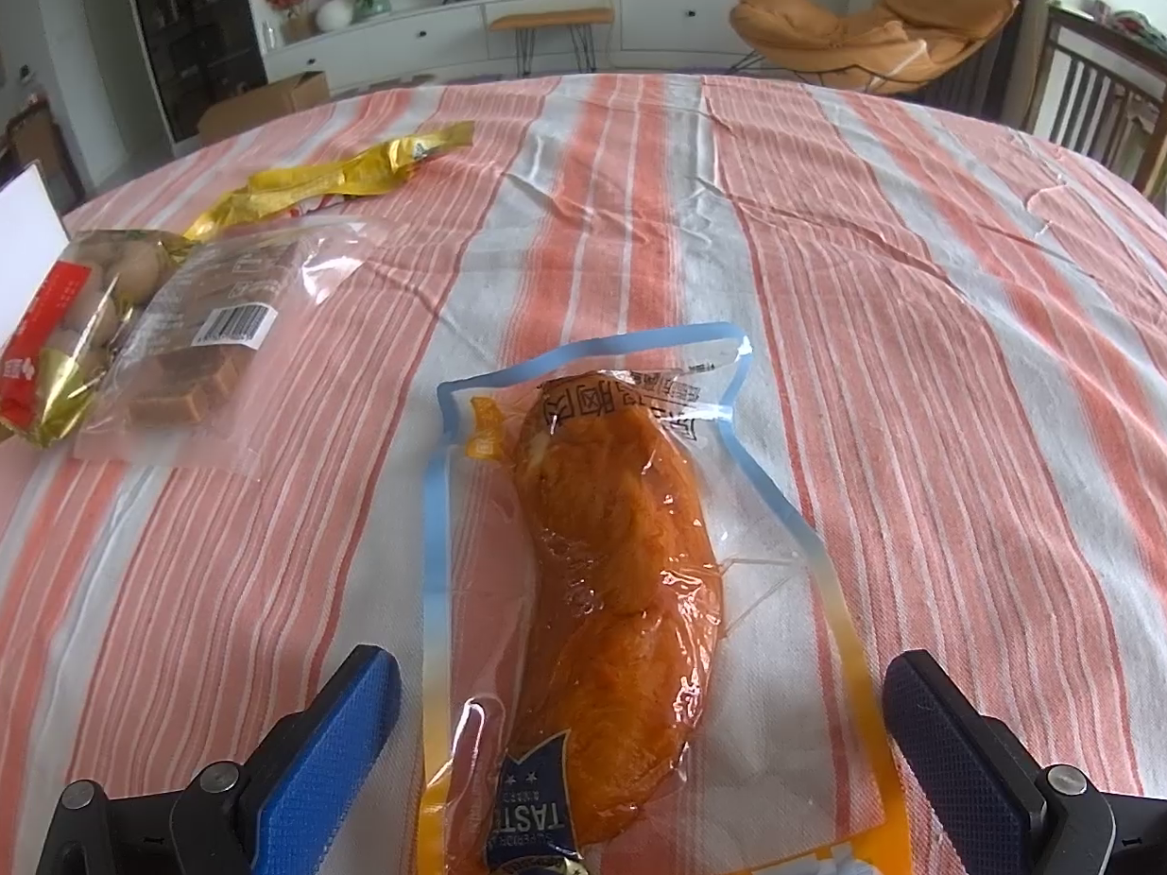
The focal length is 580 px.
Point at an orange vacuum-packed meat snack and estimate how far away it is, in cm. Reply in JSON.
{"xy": [626, 623], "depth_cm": 10.0}
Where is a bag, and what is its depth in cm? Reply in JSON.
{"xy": [190, 388], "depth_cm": 14.8}
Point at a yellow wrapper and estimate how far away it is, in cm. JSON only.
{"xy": [385, 166], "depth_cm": 24.0}
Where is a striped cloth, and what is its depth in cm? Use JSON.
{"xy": [1061, 473], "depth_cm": 14.1}
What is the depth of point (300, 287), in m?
0.182
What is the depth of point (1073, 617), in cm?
11.4
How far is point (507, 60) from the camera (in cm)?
203.6
